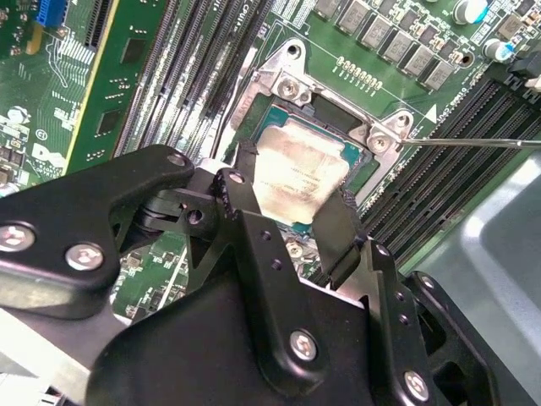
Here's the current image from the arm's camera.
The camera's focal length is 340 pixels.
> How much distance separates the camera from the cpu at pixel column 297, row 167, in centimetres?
15.0 centimetres
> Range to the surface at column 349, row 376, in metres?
0.069 metres
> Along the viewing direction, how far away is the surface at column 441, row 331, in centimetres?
10.1 centimetres
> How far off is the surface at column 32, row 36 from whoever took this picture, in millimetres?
122 millimetres
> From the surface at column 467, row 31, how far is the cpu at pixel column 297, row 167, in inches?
3.3 inches
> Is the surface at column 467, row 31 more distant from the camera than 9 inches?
no
